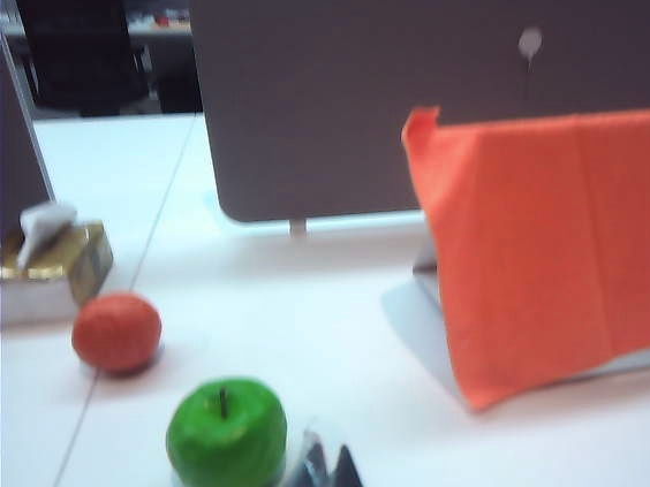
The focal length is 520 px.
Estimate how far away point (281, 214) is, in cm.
71.8
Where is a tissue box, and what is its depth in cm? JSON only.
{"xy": [52, 264], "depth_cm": 54.0}
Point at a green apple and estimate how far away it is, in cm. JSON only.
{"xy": [227, 436], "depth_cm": 33.7}
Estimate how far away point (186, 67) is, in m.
3.13
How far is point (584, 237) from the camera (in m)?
0.45
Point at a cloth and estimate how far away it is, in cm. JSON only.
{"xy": [553, 241], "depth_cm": 44.0}
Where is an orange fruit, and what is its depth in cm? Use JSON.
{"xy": [116, 330], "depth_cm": 44.7}
